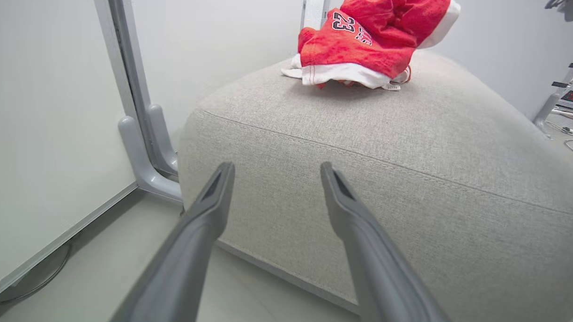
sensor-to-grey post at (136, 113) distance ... 50.5 cm
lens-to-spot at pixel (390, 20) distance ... 31.0 cm
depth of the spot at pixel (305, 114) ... 29.1 cm
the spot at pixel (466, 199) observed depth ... 22.0 cm
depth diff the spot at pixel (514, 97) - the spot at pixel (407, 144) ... 80.4 cm
